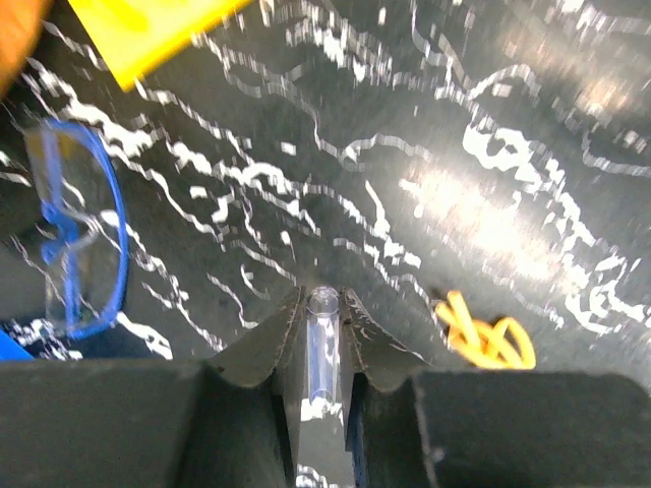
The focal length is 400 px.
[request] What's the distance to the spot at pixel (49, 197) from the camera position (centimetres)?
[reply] About 26.2 centimetres from the camera.
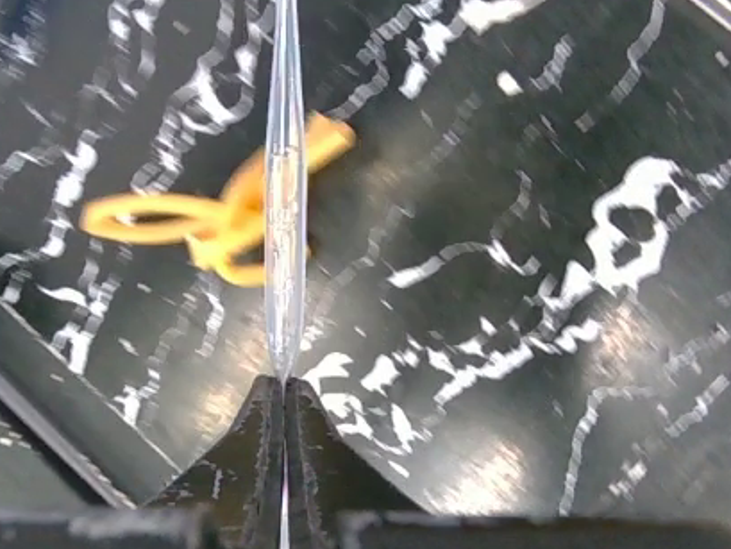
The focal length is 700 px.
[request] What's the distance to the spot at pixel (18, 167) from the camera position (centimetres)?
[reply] About 30.2 centimetres from the camera.
